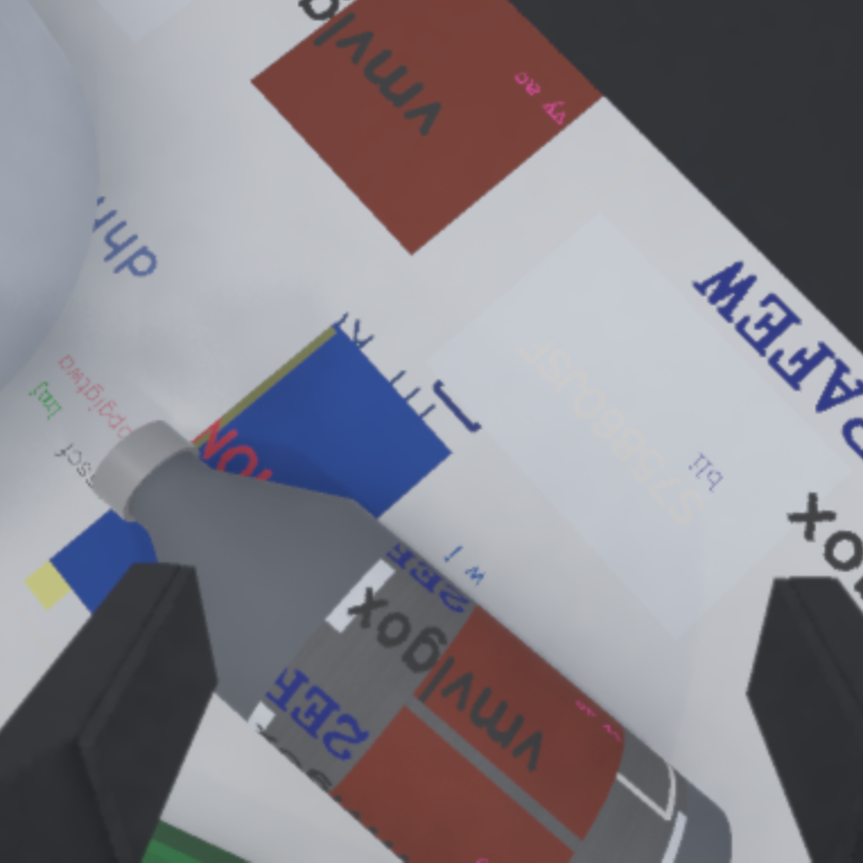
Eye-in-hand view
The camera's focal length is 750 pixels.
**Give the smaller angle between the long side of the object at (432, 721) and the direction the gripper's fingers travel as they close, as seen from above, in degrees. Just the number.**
38

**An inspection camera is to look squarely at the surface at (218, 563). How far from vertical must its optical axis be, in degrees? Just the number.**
27

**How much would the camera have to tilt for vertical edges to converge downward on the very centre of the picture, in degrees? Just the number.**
10

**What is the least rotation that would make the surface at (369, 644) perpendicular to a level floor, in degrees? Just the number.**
74

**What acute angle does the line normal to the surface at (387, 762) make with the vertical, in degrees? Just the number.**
17

